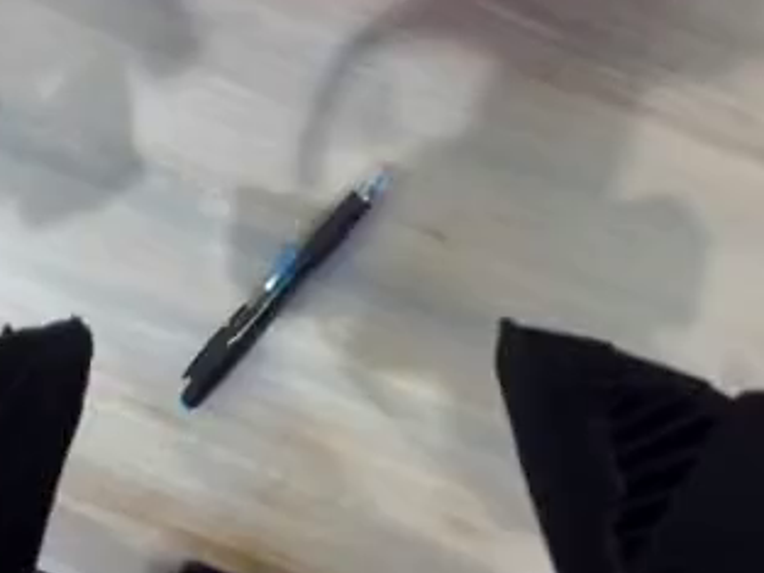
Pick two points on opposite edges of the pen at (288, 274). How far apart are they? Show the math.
True size ≈ 13.8 cm
Endpoints: (181, 397), (379, 171)
Apparent size = sqrt((379 - 181)^2 + (397 - 171)^2) = 300 px
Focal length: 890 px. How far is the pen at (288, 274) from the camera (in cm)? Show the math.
Depth = focal length * true size / apparent size = 890 * 13.8 / 300 = 40.9 cm
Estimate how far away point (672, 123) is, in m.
0.35
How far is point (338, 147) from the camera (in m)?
0.38
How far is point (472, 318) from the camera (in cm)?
38.9
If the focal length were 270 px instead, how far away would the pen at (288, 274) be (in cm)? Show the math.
Depth = focal length * true size / apparent size = 270 * 13.8 / 300 = 12.4 cm
